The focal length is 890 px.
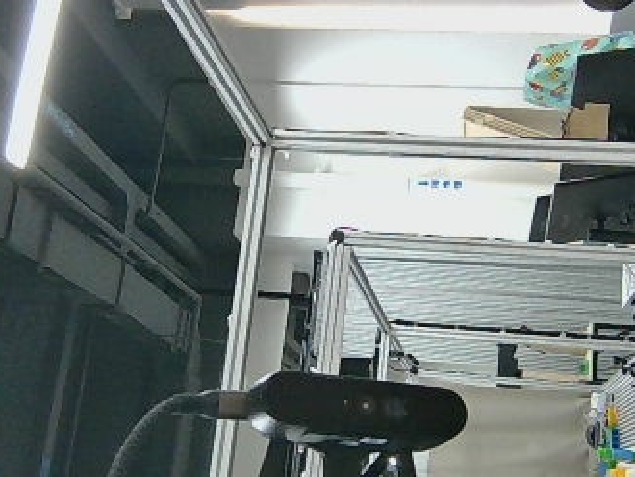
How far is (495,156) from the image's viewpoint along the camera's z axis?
147.5 cm

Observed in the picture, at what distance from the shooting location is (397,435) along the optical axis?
0.36m

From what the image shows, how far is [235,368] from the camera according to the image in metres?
1.55

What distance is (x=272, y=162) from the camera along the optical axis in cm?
152.9

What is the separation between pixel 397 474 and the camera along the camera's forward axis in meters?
0.38

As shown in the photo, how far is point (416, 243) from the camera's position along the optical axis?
2238 millimetres

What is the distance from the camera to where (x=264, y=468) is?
0.36 m

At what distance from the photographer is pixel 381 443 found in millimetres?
360

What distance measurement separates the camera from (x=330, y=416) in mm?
349
